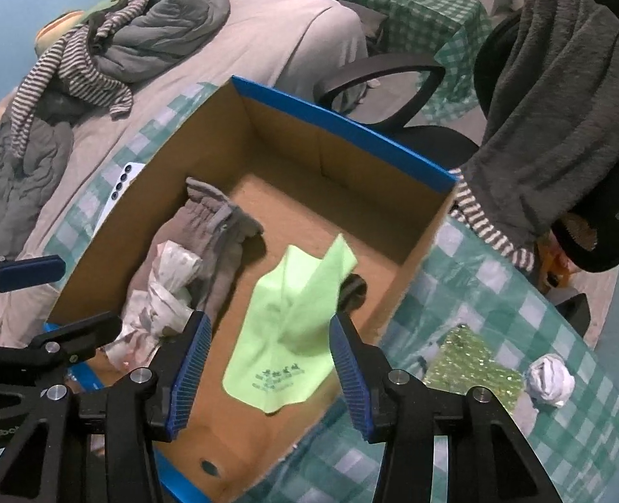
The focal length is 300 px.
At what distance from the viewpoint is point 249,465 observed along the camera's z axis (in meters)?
0.239

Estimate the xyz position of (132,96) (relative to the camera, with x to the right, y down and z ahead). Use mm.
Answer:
(-578, -528, 765)

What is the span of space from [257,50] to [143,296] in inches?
32.81

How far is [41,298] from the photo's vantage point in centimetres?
62.3

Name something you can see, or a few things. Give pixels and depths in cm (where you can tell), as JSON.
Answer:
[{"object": "grey blanket", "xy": [567, 94]}, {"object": "tablecloth", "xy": [496, 281], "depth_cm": 27.3}, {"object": "crumpled white wad", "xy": [549, 378]}]

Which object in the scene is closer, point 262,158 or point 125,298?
point 125,298

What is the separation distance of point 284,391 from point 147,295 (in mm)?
157

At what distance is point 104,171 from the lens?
1.187 feet

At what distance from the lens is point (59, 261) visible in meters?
0.141

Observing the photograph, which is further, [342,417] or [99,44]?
[99,44]

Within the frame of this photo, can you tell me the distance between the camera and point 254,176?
0.332 metres

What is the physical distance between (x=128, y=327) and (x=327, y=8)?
3.756ft

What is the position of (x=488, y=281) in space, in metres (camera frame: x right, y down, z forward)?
(0.194, 0.032, 0.274)

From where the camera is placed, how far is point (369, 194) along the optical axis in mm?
291

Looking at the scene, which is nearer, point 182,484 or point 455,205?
point 182,484

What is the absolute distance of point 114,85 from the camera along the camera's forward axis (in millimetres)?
709

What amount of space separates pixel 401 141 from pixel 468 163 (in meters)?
0.155

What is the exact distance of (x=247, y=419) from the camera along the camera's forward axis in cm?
25.7
